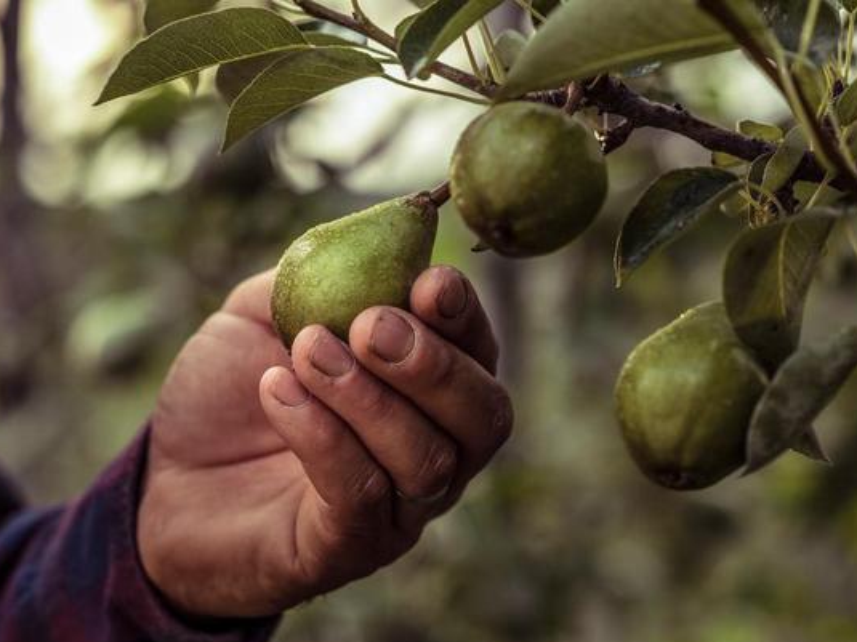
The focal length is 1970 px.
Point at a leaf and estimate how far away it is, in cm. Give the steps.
Location: (201, 47)
Edge pixels: (100, 95), (290, 23)
Apparent span = sqrt((290 - 100)^2 + (95 - 23)^2) = 203 px
Real span ≈ 5.2 cm
Depth = focal length * real span / apparent span = 1970 * 5.2 / 203 = 50.5 cm
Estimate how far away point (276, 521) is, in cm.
62.8
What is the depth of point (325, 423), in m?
0.520
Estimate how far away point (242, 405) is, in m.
0.663
